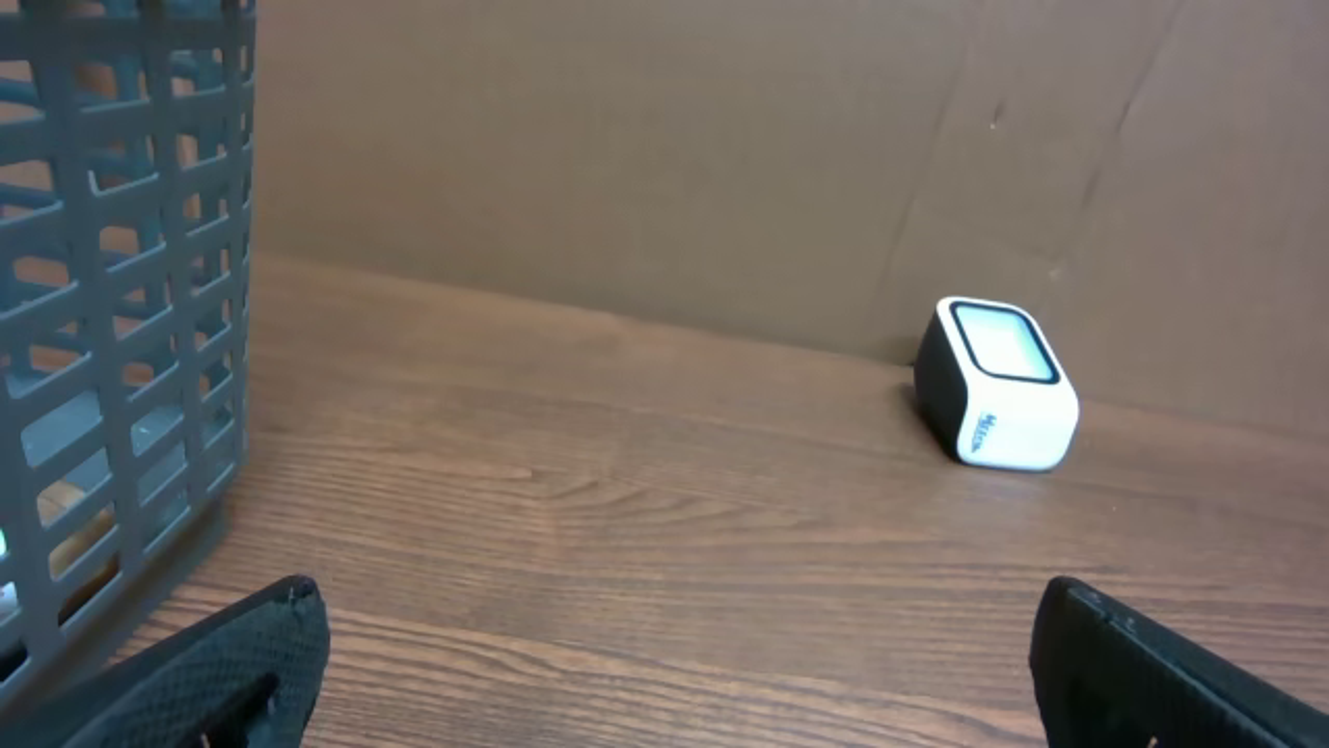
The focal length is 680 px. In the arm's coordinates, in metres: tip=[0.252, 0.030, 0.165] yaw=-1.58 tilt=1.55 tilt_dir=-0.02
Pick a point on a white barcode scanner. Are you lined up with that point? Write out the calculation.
White barcode scanner: at (993, 391)
Spot straight below the gripper: below the image
Gap right in the image: about 0.258 m
Gap up in the image: about 0.349 m
Image right, in the arm's axes = (cos(yaw), sin(yaw)) = (cos(-1.58), sin(-1.58)) = (-0.009, -1.000)
Image up, in the arm's axes = (-sin(yaw), cos(yaw)) = (1.000, -0.009)
Move = gap right * image right + gap up * image up = 0.258 * (-0.009, -1.000) + 0.349 * (1.000, -0.009) = (0.347, -0.261) m
Target = tip + move = (0.252, 0.030) + (0.347, -0.261) = (0.599, -0.231) m
Distance to move = sqrt(0.347^2 + (-0.261)^2) = 0.434 m
Lined up (within 0.02 m)? 0.434 >= 0.02, so no
